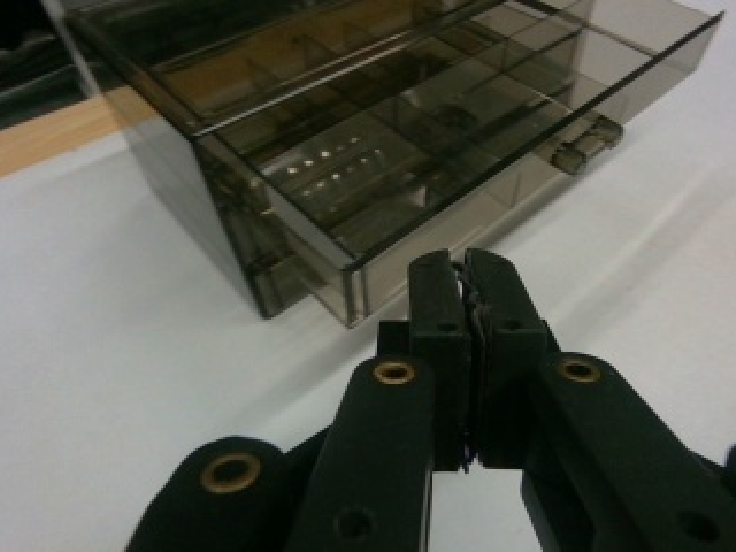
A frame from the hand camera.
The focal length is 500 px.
<question>Can the camera see the small handle right now? Answer in JSON.</question>
<answer>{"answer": true}</answer>
